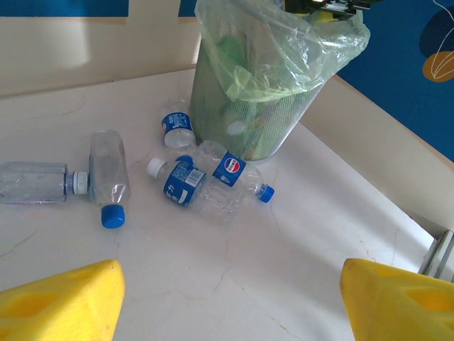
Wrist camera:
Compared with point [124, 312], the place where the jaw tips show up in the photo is higher.
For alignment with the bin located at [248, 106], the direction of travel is right.
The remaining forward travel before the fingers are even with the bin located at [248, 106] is 15.1 in.
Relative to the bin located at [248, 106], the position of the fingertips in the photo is lower.
